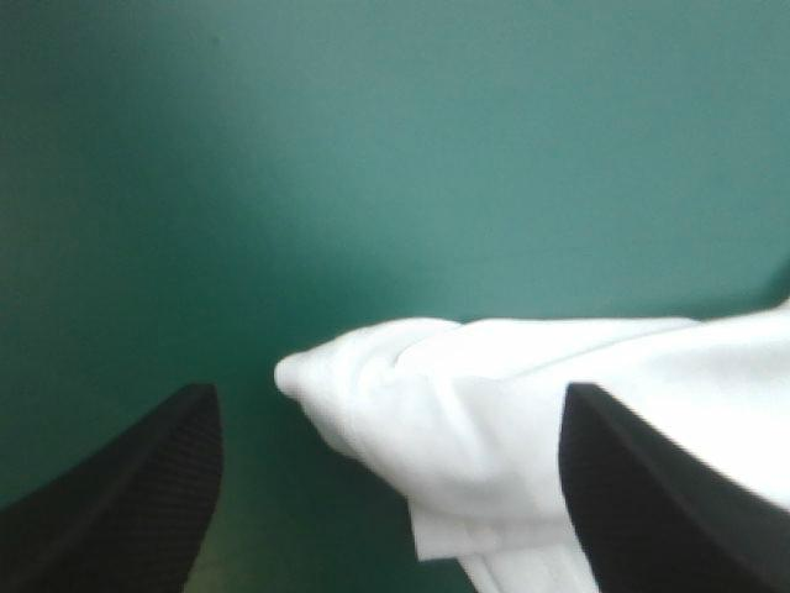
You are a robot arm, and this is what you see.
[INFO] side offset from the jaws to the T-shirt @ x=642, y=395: Right by 3 in.
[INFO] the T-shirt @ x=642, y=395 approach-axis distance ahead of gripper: 2 in.
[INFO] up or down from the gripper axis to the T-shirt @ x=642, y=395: Down.
